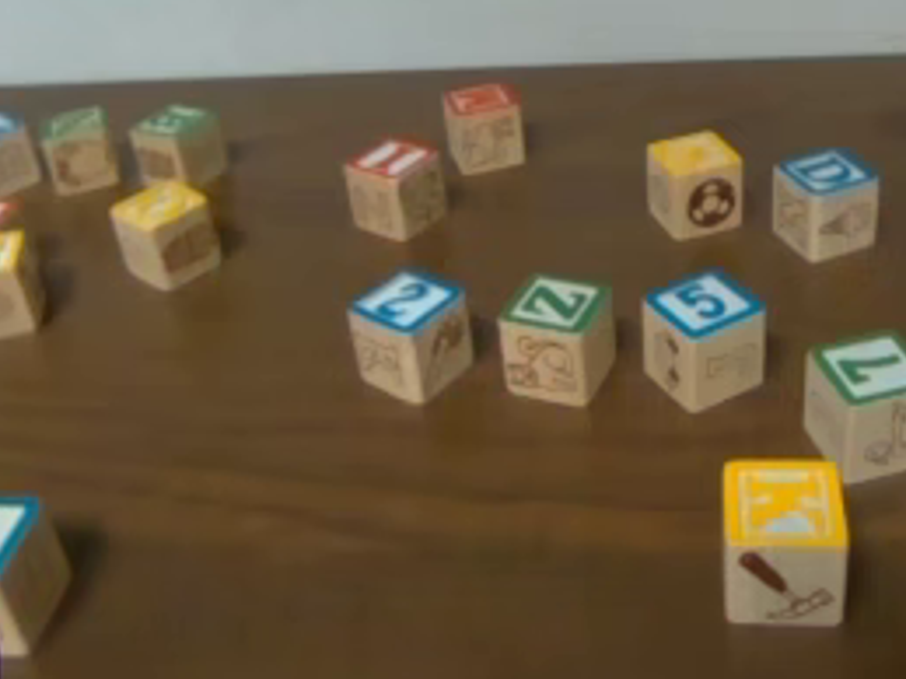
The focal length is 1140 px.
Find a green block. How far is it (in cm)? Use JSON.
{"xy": [561, 302], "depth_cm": 37.4}
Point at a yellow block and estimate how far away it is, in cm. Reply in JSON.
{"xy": [785, 491], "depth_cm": 28.9}
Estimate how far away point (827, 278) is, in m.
0.425
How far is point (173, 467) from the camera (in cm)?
37.0
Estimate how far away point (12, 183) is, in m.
0.538
